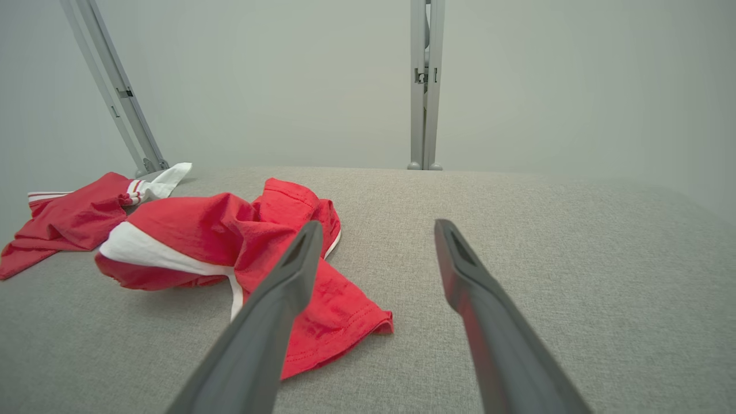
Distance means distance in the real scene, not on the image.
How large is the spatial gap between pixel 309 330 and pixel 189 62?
0.987 meters

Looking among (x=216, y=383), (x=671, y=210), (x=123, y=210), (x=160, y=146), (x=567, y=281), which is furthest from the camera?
(x=160, y=146)

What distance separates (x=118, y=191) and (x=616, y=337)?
2.248 feet

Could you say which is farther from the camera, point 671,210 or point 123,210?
point 123,210

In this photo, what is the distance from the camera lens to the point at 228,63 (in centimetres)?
84.5

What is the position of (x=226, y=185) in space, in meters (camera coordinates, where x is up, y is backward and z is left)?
(0.037, -0.505, 0.253)

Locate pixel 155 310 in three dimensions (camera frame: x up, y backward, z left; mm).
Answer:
(-105, -282, 215)

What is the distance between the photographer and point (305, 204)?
295 millimetres

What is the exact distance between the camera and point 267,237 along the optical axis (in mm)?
253

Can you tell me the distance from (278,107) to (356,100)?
0.844 feet

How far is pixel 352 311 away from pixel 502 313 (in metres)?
0.179

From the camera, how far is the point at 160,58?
2.908 feet

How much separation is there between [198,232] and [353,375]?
0.173 meters

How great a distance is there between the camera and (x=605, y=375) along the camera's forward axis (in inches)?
7.86

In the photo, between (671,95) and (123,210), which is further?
(671,95)

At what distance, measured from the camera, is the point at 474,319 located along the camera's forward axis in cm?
7.3

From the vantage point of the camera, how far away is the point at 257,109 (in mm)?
904

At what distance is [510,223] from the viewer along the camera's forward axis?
1.151 ft

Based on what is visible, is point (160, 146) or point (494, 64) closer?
point (494, 64)

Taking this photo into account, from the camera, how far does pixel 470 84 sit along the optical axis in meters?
0.723

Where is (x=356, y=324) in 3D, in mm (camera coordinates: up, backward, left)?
(-93, -225, 9)

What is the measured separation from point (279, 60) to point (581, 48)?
2.510ft

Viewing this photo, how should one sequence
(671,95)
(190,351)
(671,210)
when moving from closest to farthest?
(190,351)
(671,210)
(671,95)
